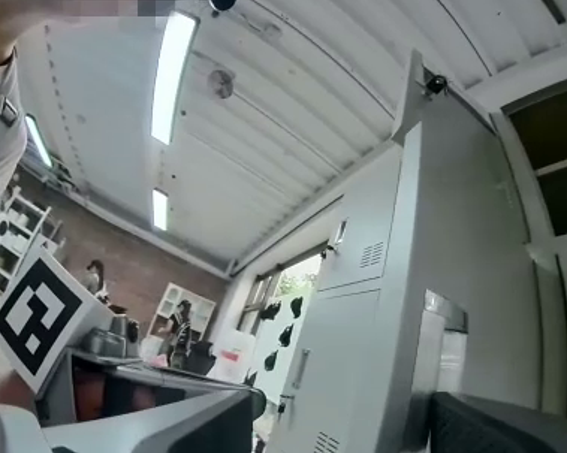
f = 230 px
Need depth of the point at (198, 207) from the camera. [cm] 356.1 centimeters or so.
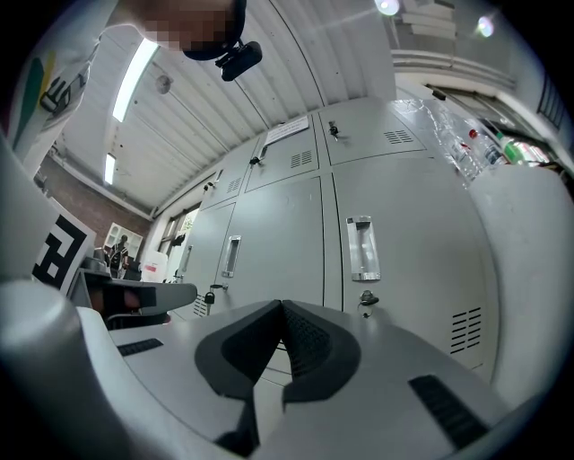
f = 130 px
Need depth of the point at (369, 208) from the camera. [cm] 23.0 centimeters or so.
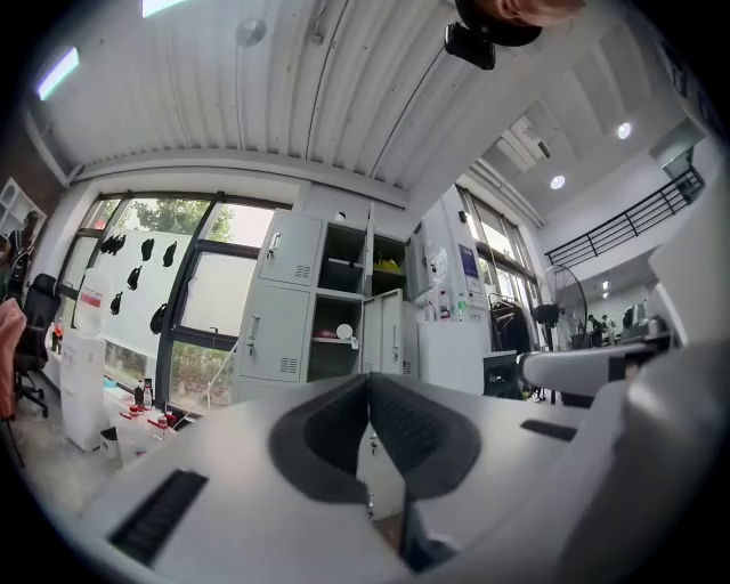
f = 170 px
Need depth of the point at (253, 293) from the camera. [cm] 71.0 centimeters or so.
